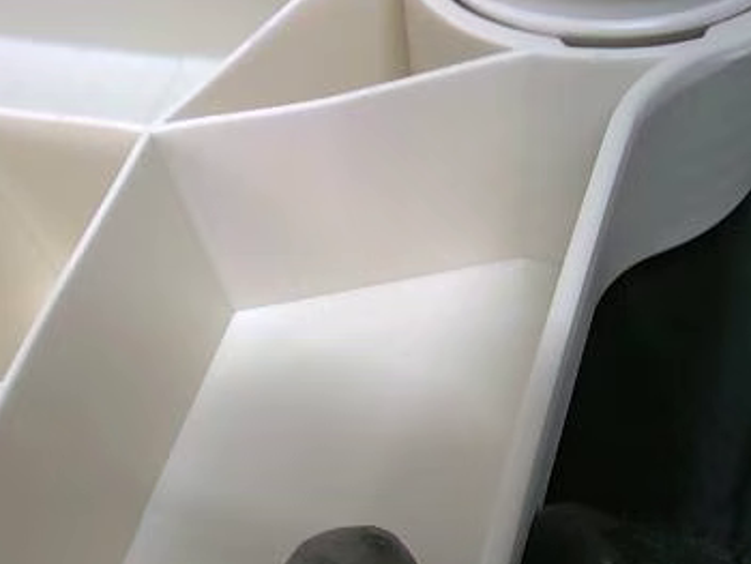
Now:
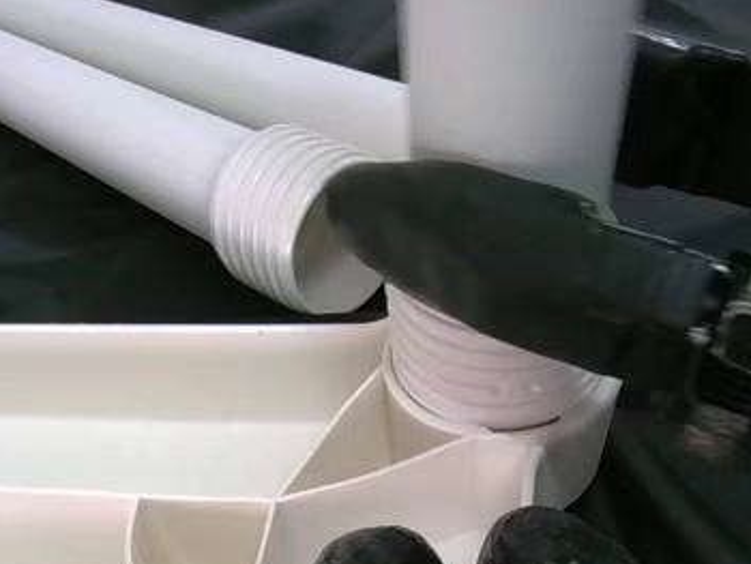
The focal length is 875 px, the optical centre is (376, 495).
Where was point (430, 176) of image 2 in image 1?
out of view
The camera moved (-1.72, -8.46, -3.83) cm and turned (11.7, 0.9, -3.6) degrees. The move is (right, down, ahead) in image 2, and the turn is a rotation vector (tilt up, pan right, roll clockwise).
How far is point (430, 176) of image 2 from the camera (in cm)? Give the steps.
Same point in image 1: out of view, so can't triangulate
Depth by eye ~ 14.5 cm
